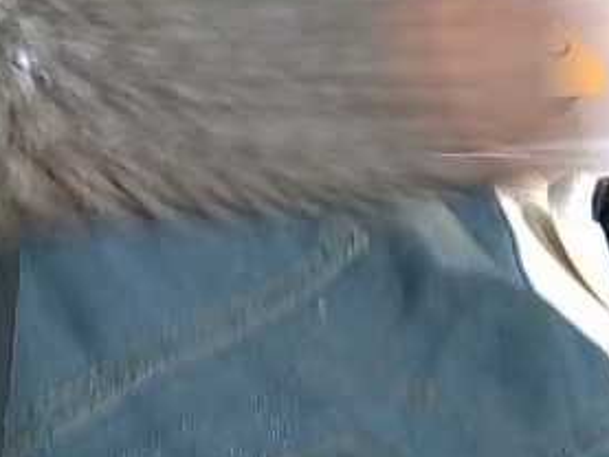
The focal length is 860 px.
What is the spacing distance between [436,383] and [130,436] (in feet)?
0.38

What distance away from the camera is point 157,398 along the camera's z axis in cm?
18.8

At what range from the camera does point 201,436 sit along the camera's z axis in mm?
187

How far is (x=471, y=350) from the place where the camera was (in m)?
0.30

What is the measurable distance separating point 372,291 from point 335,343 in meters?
0.04

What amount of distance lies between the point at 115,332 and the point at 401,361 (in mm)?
102

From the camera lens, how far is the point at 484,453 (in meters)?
0.25

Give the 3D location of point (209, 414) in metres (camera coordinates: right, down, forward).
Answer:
(-0.022, 0.042, 0.195)

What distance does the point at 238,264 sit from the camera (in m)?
0.25

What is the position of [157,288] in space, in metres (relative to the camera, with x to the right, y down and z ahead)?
(-0.038, 0.015, 0.217)

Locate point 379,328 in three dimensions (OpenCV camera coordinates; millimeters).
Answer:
(23, 31, 273)

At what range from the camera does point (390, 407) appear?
24.0cm

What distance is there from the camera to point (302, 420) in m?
0.21

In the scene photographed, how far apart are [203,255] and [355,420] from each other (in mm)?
62

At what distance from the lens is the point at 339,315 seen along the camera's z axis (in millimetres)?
265

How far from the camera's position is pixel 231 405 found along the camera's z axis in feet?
0.66
